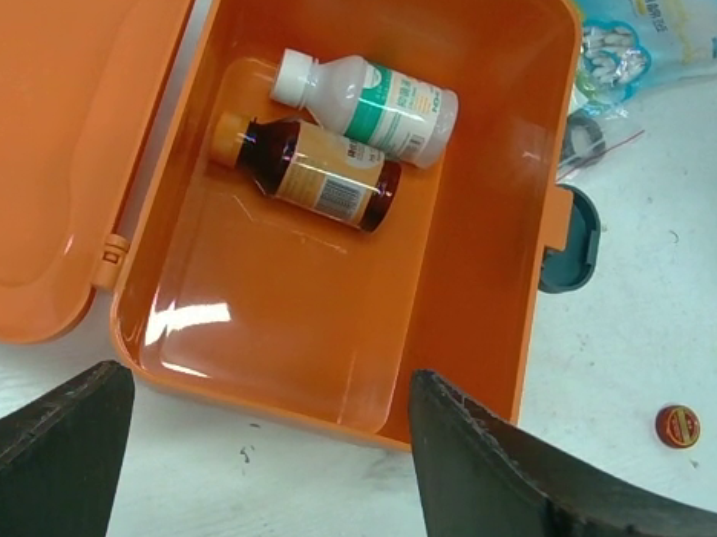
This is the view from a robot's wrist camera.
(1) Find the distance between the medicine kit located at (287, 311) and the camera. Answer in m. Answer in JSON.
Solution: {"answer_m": 0.363}
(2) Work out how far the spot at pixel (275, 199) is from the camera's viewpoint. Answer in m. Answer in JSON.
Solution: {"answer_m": 0.375}
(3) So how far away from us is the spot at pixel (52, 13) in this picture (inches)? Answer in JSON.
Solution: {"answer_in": 10.8}
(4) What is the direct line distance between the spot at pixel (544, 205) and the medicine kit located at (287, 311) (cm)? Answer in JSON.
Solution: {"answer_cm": 14.9}
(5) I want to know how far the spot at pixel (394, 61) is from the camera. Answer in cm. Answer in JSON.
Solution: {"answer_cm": 37.9}
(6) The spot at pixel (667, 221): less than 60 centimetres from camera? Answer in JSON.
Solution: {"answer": true}
